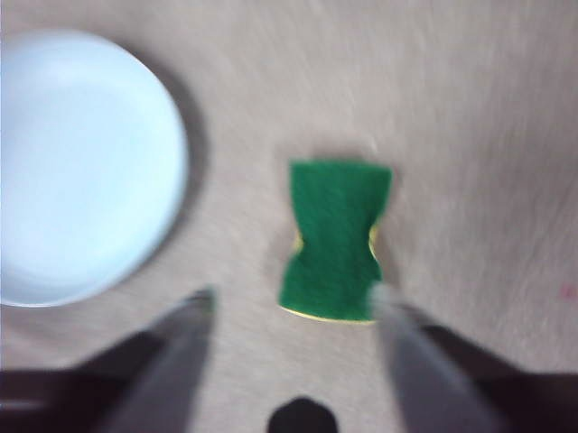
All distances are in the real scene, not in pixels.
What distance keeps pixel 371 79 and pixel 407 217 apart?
0.107 meters

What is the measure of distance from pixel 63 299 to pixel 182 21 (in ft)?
0.747

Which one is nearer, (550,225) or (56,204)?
(550,225)

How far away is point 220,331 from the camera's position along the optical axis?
0.932 ft

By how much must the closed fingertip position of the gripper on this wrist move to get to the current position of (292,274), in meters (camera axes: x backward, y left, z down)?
(-0.123, 0.002, 0.012)

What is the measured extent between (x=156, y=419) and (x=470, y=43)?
31.4 cm

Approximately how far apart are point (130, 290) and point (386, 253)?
184 millimetres

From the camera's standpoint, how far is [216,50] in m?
0.320

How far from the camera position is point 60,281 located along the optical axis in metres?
0.294

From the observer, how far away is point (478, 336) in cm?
26.6

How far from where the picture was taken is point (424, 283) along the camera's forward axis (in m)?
0.275

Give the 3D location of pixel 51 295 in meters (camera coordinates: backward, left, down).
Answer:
(-0.282, 0.168, 0.055)

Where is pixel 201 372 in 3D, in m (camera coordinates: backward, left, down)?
(-0.115, 0.027, 0.044)

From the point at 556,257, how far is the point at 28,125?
15.59 inches

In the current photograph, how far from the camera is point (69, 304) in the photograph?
0.976 ft

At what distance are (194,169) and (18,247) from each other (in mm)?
143

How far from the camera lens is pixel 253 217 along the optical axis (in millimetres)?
296

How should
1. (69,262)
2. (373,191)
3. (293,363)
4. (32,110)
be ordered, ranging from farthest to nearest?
(32,110), (69,262), (293,363), (373,191)

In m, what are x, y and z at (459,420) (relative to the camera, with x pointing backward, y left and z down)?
(-0.080, -0.032, 0.040)

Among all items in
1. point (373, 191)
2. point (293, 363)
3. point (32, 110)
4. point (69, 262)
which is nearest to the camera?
point (373, 191)

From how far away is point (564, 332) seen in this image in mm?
261

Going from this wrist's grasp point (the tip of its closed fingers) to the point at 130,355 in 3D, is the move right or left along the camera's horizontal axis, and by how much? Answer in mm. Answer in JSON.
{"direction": "left", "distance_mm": 34}

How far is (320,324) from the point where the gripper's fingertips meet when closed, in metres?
0.153

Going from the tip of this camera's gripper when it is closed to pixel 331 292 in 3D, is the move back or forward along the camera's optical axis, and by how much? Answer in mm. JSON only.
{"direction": "forward", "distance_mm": 114}

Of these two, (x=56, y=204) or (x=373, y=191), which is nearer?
(x=373, y=191)

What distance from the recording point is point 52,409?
0.174ft

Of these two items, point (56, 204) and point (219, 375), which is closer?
point (219, 375)
